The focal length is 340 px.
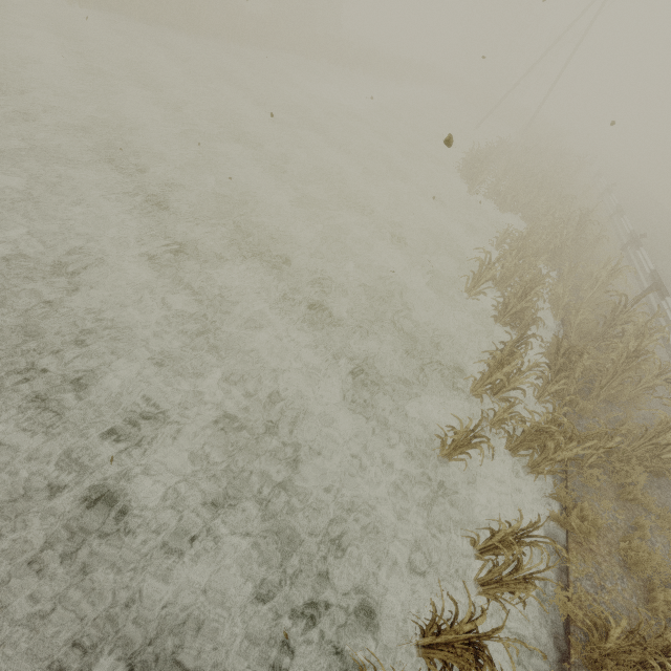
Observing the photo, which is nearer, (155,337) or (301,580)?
(301,580)

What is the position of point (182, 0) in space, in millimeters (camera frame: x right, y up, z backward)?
(-9200, 20203, -20234)

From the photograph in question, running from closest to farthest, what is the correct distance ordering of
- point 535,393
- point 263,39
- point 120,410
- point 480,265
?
point 120,410
point 535,393
point 480,265
point 263,39

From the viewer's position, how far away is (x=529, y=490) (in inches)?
252

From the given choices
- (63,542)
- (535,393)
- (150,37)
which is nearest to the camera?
(63,542)

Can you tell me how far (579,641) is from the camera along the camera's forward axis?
461 cm

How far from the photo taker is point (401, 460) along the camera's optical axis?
19.8ft

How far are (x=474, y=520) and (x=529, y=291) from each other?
19.1ft

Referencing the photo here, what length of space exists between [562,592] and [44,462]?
7278mm

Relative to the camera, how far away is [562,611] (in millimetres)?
4887

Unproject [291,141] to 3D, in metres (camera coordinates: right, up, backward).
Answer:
(-1.94, 8.69, -14.98)

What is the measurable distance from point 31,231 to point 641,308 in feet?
61.4

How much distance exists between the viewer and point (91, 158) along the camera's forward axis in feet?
30.3

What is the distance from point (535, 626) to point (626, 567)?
1.95 m

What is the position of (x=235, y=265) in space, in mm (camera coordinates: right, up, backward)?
(-2453, 1708, -8219)

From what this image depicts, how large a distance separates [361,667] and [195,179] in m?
11.6

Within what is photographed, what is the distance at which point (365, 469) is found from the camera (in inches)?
225

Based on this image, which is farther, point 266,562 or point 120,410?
point 120,410

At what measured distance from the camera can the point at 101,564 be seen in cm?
388

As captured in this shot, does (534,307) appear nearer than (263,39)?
Yes

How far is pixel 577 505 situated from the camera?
6070mm

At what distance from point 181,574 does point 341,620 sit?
2.07 metres

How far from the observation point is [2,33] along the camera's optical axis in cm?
1305
